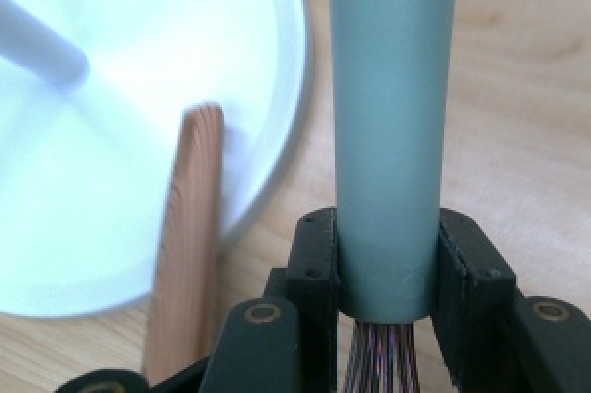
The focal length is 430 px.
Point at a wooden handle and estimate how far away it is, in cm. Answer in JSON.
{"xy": [181, 300], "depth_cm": 14.3}
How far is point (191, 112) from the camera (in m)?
0.154
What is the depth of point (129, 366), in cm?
17.4
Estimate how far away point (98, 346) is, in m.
0.177
